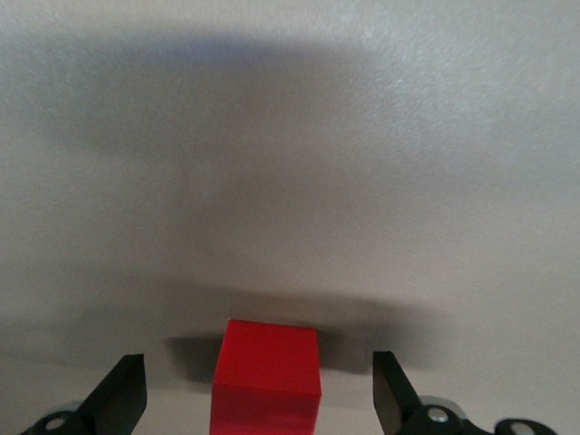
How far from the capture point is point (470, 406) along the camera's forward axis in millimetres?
171

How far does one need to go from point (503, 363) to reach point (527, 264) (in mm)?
47

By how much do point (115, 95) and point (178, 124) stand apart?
22mm

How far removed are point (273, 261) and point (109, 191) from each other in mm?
65

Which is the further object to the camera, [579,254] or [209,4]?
[579,254]

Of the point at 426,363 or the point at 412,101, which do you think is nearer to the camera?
the point at 412,101

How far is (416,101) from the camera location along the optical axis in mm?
128

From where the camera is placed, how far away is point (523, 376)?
0.165 m

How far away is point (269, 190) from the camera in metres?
0.138

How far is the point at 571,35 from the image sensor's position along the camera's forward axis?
121 millimetres

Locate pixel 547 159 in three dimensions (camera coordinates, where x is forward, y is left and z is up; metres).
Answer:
(0.134, -0.089, 0.020)

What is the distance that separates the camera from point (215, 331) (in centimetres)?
15.9

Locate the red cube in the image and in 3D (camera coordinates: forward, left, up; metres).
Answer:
(268,387), at (0.128, 0.007, -0.057)

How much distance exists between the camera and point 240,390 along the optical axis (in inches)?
5.02

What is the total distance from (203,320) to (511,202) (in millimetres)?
126

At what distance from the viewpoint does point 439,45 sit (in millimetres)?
122

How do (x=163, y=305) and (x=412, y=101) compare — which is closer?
(x=412, y=101)

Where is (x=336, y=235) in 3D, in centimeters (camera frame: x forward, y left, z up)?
(14.4, -1.7, -0.7)
